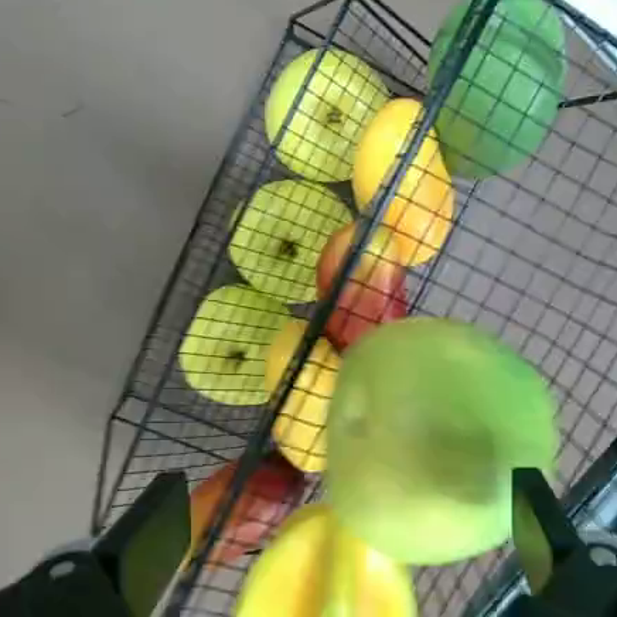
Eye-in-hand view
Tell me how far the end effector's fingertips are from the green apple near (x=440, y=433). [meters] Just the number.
0.028
